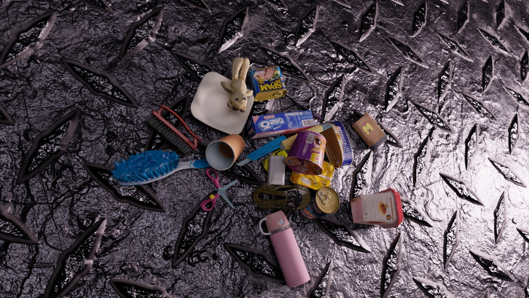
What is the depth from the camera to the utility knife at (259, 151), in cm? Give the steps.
Edges: (237, 165), (286, 137)
Real size across the line of sight ≈ 16.4 cm
Size in the image = √((286 − 237)² + (165 − 137)²) = 56 px
Focal length ≈ 380 px
Distance from the camera = focal length × real size ÷ size in the image = 380 × 16.4 ÷ 56 = 111.3 cm
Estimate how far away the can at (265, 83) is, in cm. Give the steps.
Edges: (262, 67), (271, 99)
Real size across the line of sight ≈ 9.9 cm
Size in the image = √((271 − 262)² + (99 − 67)²) = 33 px
Distance from the camera = focal length × real size ÷ size in the image = 380 × 9.9 ÷ 33 = 114.0 cm
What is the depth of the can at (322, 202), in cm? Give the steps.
Edges: (300, 210), (339, 199)
Real size across the line of sight ≈ 11.6 cm
Size in the image = √((339 − 300)² + (210 − 199)²) = 41 px
Distance from the camera = focal length × real size ÷ size in the image = 380 × 11.6 ÷ 41 = 107.5 cm
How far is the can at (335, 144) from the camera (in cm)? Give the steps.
Edges: (330, 121), (343, 165)
Real size across the line of sight ≈ 14.2 cm
Size in the image = √((343 − 330)² + (165 − 121)²) = 46 px
Distance from the camera = focal length × real size ÷ size in the image = 380 × 14.2 ÷ 46 = 117.3 cm
